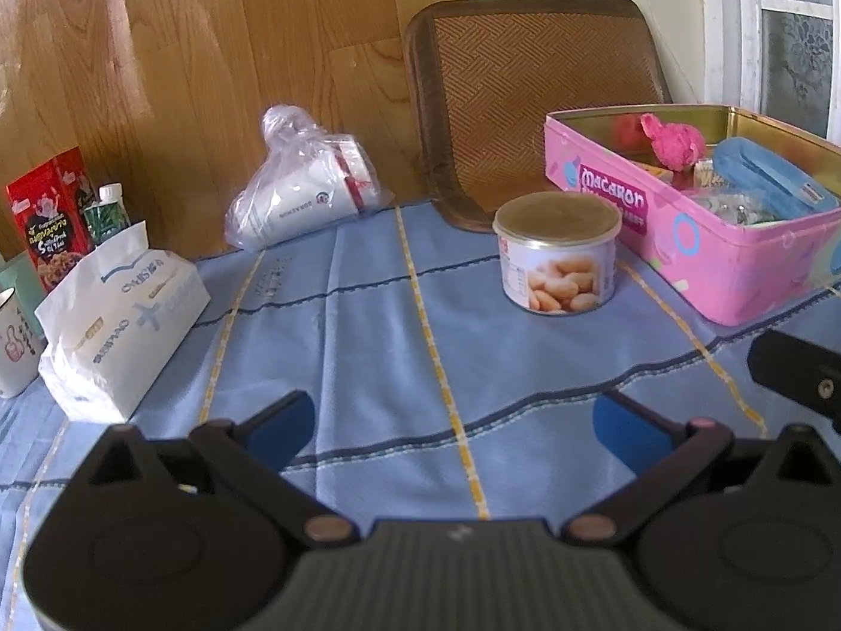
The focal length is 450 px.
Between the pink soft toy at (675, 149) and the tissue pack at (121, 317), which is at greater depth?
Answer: The pink soft toy
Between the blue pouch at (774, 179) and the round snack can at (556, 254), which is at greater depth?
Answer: The blue pouch
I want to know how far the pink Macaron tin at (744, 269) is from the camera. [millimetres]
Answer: 227 millimetres
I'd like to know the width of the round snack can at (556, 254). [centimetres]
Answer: 7.6 centimetres
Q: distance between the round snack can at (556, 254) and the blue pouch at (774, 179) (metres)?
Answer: 0.239 metres
